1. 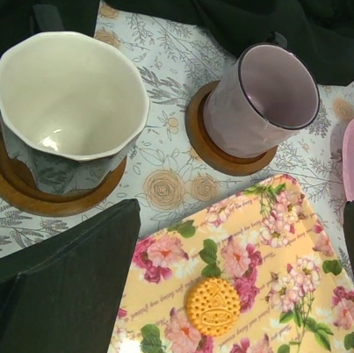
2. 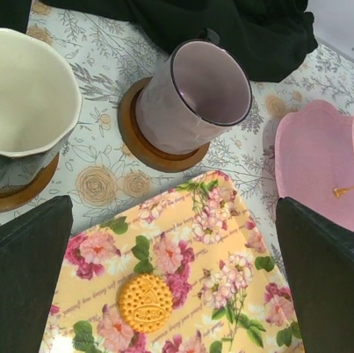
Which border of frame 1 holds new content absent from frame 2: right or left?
left
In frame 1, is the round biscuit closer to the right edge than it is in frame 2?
yes
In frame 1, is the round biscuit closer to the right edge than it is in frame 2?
yes
